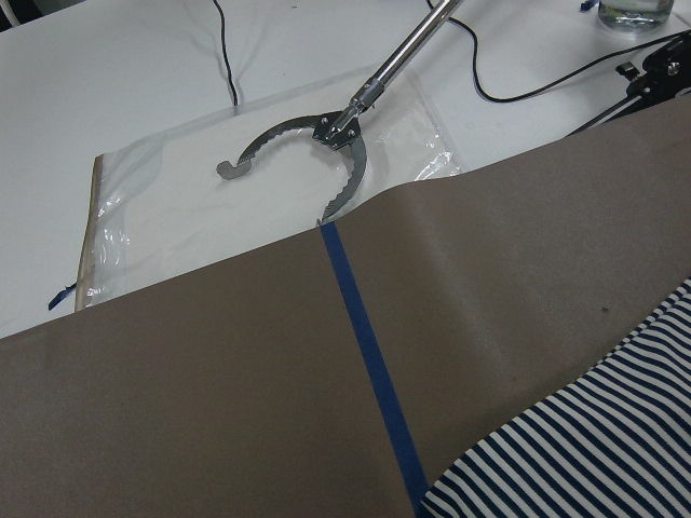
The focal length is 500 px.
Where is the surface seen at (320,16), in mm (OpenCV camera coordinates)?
(-34, -318, 650)

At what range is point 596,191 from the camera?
298 mm

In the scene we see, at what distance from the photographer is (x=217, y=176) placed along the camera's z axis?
1.729 ft

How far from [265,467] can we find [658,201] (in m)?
0.262

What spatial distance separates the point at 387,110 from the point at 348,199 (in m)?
0.130

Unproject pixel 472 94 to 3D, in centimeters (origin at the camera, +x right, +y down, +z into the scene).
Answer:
(13.1, -17.4, 52.0)

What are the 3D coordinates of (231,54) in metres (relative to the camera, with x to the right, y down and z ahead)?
(-0.147, -0.266, 0.644)

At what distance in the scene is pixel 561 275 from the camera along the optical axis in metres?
0.274

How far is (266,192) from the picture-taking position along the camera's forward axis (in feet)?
1.636

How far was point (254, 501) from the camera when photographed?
0.804 feet

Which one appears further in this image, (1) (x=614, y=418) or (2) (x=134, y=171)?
(2) (x=134, y=171)

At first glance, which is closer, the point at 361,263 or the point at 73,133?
the point at 361,263

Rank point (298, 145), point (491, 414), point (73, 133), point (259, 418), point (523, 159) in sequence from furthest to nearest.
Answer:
point (73, 133), point (298, 145), point (523, 159), point (259, 418), point (491, 414)

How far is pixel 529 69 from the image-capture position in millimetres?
523

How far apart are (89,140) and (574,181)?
54.7 cm

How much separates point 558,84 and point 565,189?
0.253 meters

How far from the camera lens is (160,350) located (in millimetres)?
302

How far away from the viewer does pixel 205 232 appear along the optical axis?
19.18 inches

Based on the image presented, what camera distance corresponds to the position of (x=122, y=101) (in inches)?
24.97

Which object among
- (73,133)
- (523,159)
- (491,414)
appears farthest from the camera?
(73,133)

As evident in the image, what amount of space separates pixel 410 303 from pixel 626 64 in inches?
12.72

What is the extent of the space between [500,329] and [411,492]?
93mm

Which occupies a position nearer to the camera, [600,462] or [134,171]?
[600,462]
